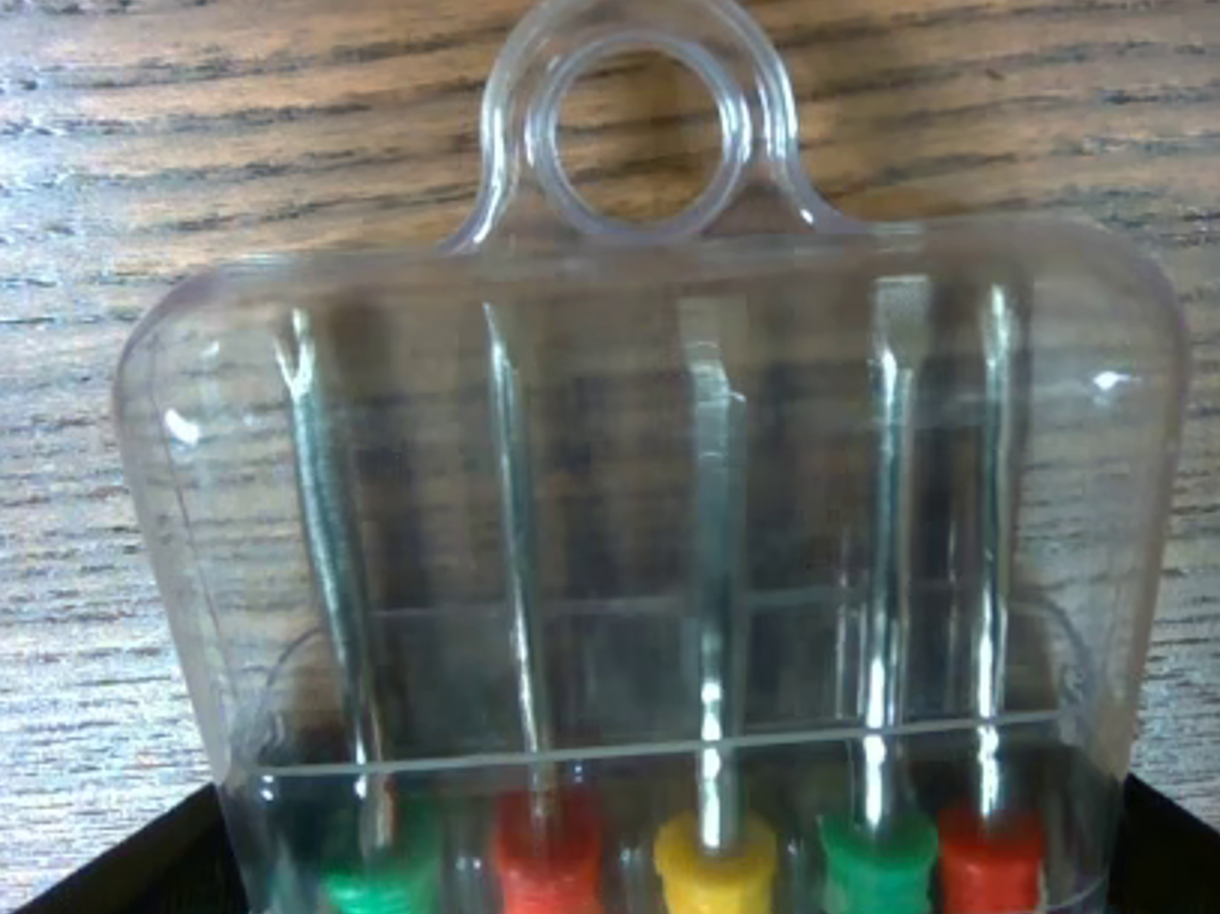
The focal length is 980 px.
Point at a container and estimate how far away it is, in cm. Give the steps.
Position in the image: (654, 510)
Edges: (127, 471), (1170, 471)
Apparent size = 1170 - 127 = 1043 px
Actual size ≈ 9.5 cm
Distance = focal length × actual size / apparent size = 980 × 9.5 / 1043 = 8.9 cm
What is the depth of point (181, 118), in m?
0.08
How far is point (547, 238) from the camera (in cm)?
7.8
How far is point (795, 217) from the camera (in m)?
0.08
